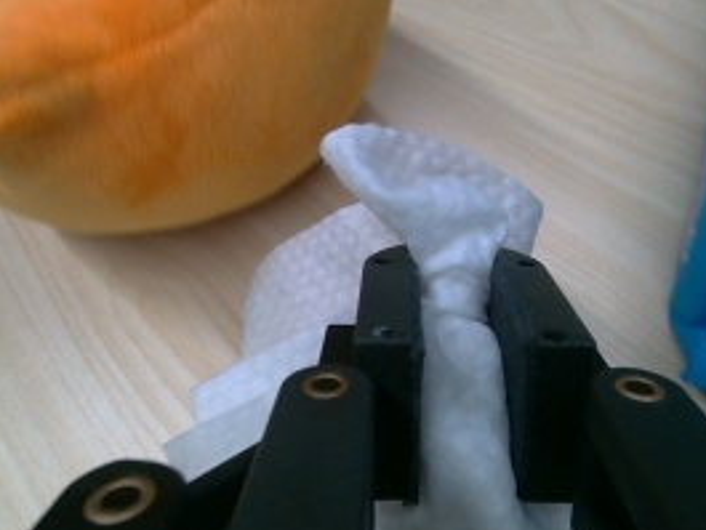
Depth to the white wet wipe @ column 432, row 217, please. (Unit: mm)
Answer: 101
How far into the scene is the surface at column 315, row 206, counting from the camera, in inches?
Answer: 6.9
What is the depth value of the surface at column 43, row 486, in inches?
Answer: 5.6
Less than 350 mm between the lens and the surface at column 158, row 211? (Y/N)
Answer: Y
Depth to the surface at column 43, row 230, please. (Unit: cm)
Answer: 18.4
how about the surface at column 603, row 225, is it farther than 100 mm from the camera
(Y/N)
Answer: Y
